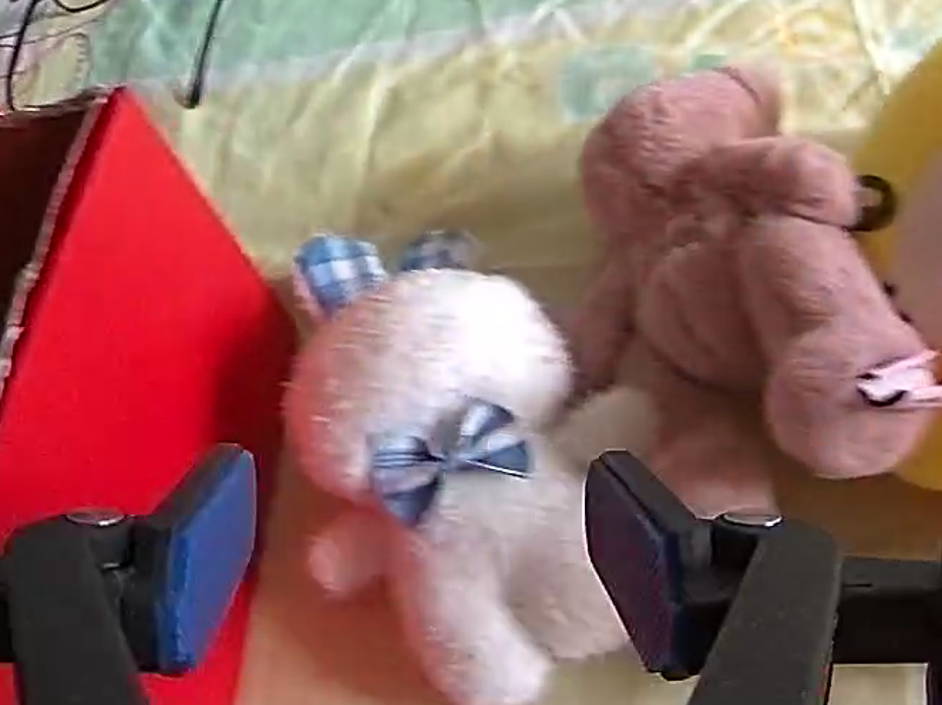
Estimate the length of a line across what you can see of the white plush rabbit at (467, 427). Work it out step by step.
Actual size ≈ 11.6 cm
Endpoints: (448, 699), (479, 272)
Size in the image = √((479 − 448)² + (699 − 272)²) = 428 px
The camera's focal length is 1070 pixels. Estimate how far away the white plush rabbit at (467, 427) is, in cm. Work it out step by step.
Distance = focal length × actual size ÷ size in the image = 1070 × 11.6 ÷ 428 = 29.0 cm
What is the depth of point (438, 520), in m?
0.268
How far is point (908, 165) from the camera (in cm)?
25.8
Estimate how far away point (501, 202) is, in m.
0.392
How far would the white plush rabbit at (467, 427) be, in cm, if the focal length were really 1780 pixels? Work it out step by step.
Distance = focal length × actual size ÷ size in the image = 1780 × 11.6 ÷ 428 = 48.2 cm
